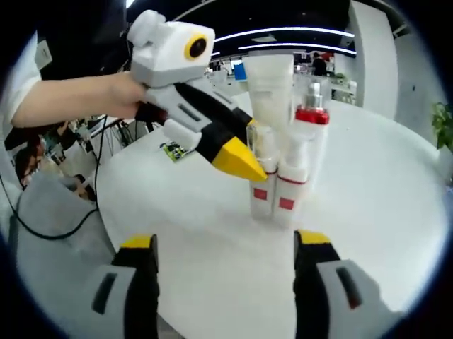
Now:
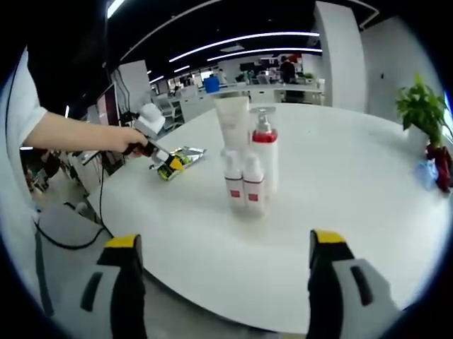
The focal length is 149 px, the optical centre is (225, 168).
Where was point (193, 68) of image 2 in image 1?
[223, 55]
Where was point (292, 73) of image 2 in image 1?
[324, 71]
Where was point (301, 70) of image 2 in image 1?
[332, 70]
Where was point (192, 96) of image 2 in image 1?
[221, 81]
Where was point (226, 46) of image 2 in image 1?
[258, 36]
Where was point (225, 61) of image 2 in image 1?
[256, 51]
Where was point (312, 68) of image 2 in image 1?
[344, 69]
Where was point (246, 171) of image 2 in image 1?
[284, 161]
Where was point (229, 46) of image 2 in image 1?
[262, 37]
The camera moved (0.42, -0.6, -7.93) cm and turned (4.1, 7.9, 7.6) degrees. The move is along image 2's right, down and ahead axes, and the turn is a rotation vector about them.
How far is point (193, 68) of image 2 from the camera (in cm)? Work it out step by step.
Match in image 1: (223, 55)
Lens distortion: too large to triangulate
Depth by eye ≈ 477.8 cm
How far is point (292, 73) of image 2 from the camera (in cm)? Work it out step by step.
Match in image 1: (324, 71)
Lens distortion: too large to triangulate
Depth by eye ≈ 299.4 cm
